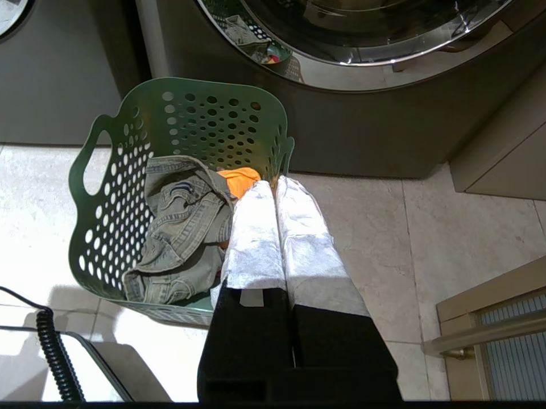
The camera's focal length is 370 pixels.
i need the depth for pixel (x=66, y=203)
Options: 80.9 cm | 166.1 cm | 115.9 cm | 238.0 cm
80.9 cm
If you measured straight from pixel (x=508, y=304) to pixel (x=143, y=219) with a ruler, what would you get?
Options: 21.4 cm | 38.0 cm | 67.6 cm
67.6 cm
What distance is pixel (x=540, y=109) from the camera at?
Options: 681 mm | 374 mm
681 mm
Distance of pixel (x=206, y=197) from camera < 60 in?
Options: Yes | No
Yes
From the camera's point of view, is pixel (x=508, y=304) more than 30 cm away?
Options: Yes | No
Yes
